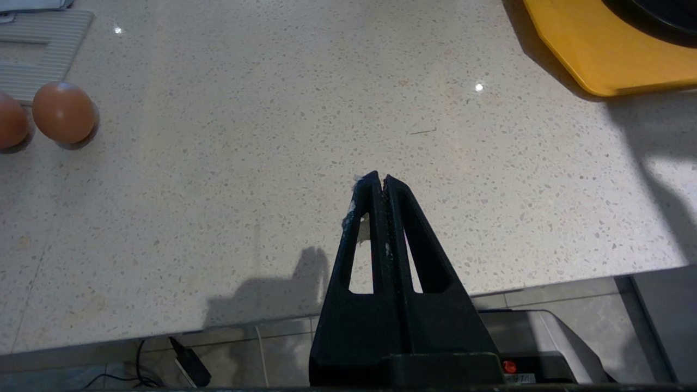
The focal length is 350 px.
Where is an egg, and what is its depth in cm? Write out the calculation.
Pixel: (63, 109)
Edge pixels: (64, 81), (64, 142)
Apparent size = 142 - 81 = 61 px
Actual size ≈ 5.5 cm
Depth = focal length · actual size / apparent size = 350 · 5.5 / 61 = 31.6 cm
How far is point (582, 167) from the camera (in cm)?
31.9
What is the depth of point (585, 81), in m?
0.34
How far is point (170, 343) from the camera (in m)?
1.02
